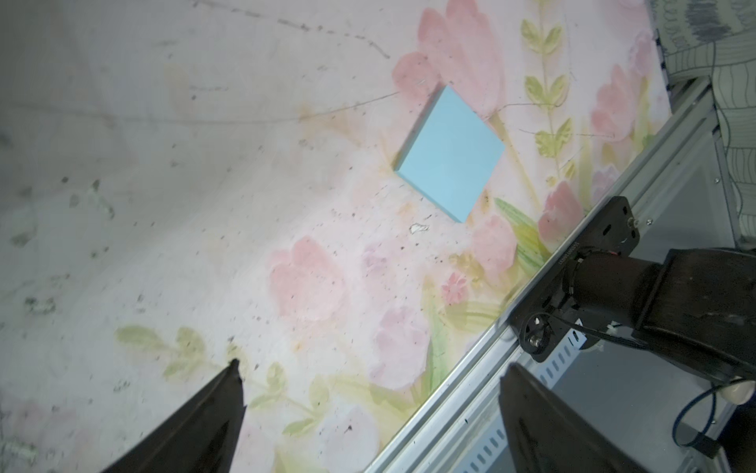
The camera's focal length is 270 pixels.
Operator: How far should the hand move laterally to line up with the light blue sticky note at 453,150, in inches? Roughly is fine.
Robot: 3 inches to the right or so.
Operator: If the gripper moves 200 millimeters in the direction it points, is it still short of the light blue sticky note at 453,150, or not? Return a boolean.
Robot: false
